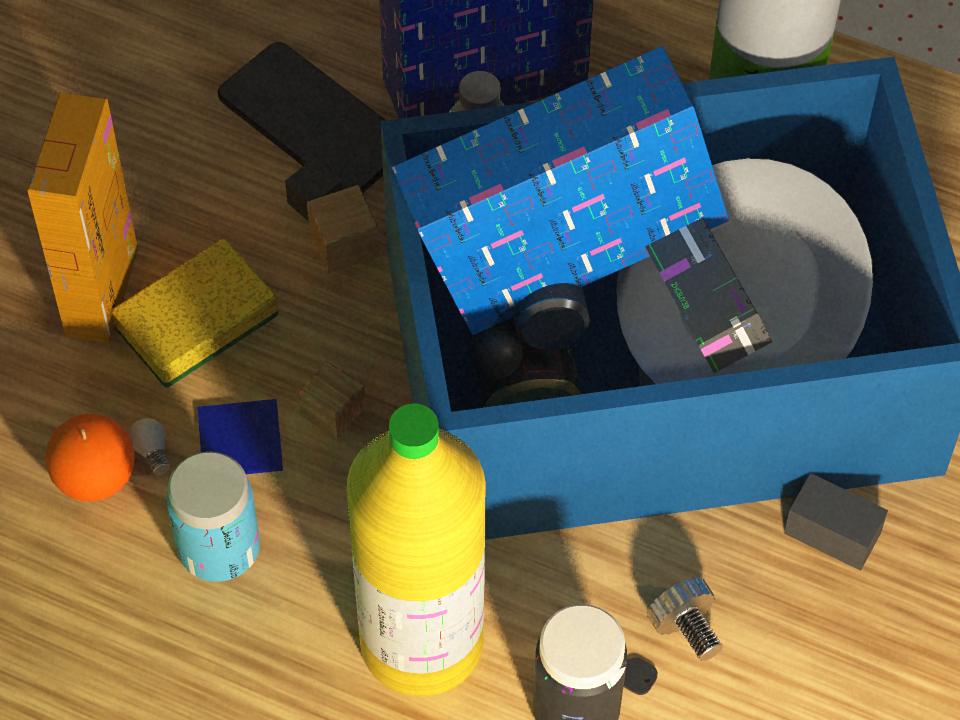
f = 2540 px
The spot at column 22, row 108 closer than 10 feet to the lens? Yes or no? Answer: Yes
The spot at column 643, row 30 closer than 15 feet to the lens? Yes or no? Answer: Yes
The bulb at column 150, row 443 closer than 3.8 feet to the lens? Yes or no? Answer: No
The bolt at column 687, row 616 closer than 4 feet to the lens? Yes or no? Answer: No
